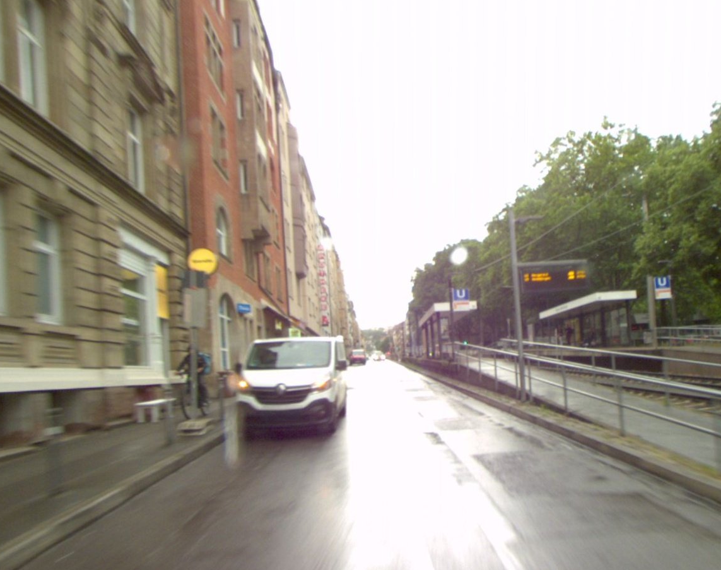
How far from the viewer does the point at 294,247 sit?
43.8m

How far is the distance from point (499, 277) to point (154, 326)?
44.4 meters

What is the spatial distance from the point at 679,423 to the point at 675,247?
24.6 m

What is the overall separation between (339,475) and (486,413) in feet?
22.8

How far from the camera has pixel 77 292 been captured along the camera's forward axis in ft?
36.8

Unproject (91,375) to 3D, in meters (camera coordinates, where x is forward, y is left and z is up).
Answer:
(11.34, 5.01, -1.77)

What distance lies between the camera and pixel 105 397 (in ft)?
37.6

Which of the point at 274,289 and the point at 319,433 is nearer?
the point at 319,433

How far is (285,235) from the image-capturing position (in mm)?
39218

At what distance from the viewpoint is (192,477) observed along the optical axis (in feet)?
27.1

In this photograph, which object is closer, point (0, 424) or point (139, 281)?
point (0, 424)

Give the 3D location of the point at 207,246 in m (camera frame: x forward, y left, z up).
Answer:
(20.41, 5.02, 1.17)

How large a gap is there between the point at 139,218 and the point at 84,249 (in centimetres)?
281

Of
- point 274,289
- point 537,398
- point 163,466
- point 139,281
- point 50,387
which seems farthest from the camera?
point 274,289

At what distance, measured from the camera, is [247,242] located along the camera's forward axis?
90.3ft

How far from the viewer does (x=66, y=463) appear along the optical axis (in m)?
8.73

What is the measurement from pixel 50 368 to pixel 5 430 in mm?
1394

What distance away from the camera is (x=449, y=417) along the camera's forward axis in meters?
13.5

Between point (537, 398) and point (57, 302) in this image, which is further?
point (537, 398)

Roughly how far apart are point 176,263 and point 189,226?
4.26 meters

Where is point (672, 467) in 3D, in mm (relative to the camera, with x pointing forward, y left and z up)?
(6446, -3846, -2225)

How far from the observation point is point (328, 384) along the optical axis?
11.0 metres

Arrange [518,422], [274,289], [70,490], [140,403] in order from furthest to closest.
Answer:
[274,289] → [140,403] → [518,422] → [70,490]
